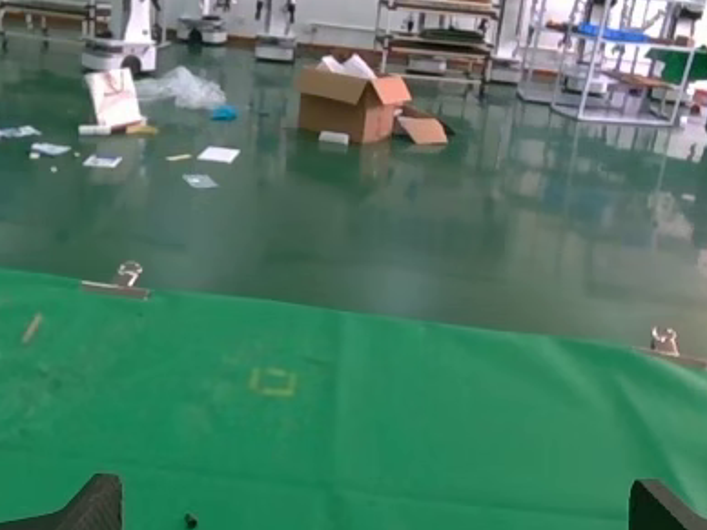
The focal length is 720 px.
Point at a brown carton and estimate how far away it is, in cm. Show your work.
Location: (339, 102)
Endpoints: (300, 101), (394, 112)
Size in the image = √((394 - 300)² + (112 - 101)²) = 95 px
Real size ≈ 57.3 cm
Depth = focal length · real size / size in the image = 720 · 57.3 / 95 = 434.3 cm
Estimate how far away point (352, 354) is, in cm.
69.1
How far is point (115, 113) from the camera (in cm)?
394.6
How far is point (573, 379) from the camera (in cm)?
68.6
